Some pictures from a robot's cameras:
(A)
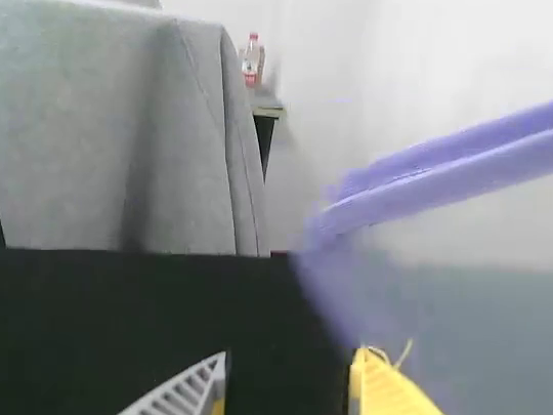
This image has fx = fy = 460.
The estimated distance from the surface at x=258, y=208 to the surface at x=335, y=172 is 129.2 cm.
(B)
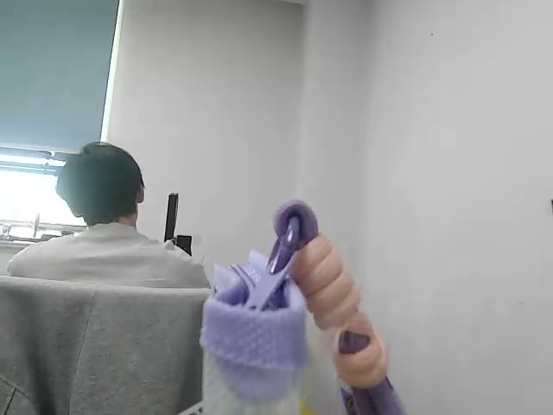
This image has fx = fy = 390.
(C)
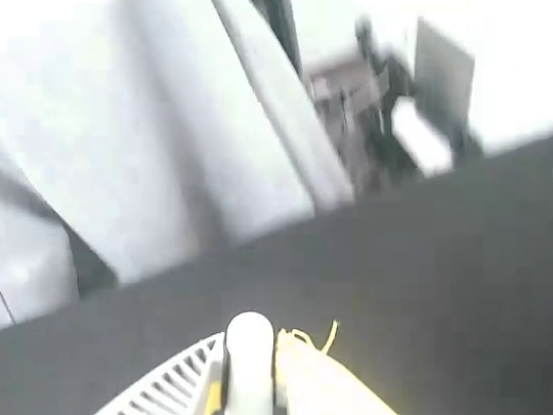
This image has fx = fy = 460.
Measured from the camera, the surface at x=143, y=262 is 46.9 cm away.
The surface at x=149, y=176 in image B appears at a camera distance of 215.8 cm.
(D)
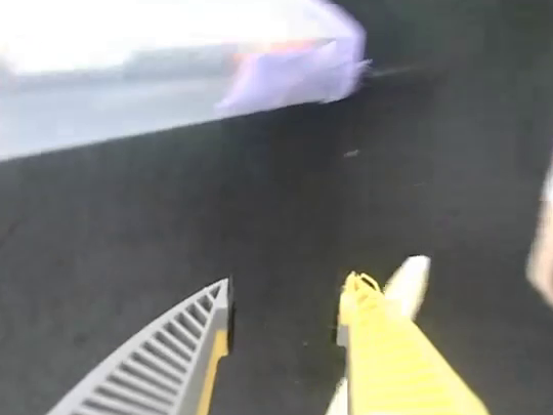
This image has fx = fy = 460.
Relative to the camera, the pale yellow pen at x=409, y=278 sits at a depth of 17.1 cm.
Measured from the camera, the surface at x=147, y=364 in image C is 38.7 cm away.
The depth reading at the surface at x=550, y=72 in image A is 92.8 cm.
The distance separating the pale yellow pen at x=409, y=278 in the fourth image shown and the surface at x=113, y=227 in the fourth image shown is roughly 13.0 cm.
